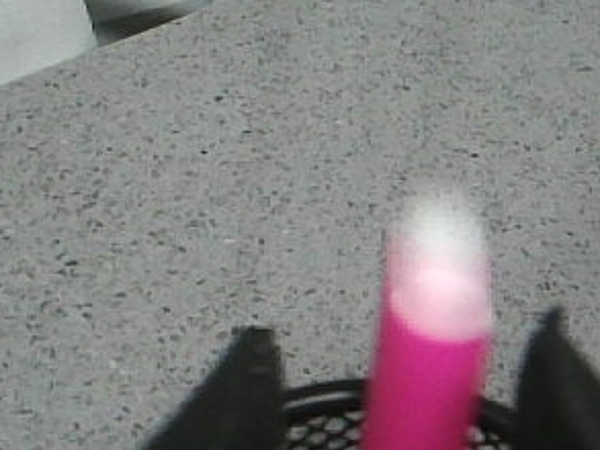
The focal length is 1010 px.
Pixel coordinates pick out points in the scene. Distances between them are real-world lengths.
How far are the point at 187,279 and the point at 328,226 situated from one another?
0.045m

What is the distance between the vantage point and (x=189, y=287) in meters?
0.294

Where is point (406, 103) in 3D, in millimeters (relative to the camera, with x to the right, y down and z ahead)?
(37, -43, 350)

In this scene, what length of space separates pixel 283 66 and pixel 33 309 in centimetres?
12.5

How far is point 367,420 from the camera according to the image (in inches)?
4.17

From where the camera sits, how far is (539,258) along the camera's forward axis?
0.305 meters

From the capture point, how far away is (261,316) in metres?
0.288

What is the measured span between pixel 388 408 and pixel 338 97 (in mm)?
258

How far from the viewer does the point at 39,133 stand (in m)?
0.331

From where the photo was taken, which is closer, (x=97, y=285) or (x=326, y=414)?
(x=326, y=414)

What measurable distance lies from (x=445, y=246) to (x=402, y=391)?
0.687 ft

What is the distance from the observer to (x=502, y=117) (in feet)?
1.138

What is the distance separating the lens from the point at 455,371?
0.313 feet

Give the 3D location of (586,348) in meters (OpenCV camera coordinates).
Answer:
(0.081, 0.035, 0.284)

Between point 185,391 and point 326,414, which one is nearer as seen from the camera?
point 326,414

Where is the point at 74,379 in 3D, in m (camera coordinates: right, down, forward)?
(-0.057, 0.039, 0.273)

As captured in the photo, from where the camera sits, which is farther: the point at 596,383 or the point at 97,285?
the point at 97,285

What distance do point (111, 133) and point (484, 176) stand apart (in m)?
0.122

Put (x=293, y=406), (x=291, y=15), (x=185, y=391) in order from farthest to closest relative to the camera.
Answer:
(x=291, y=15) > (x=185, y=391) > (x=293, y=406)

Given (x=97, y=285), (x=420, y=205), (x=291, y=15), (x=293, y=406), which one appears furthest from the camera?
(x=291, y=15)

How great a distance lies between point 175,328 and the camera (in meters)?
0.285

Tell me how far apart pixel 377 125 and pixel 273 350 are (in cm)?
24.2

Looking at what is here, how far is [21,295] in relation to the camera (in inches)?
11.42
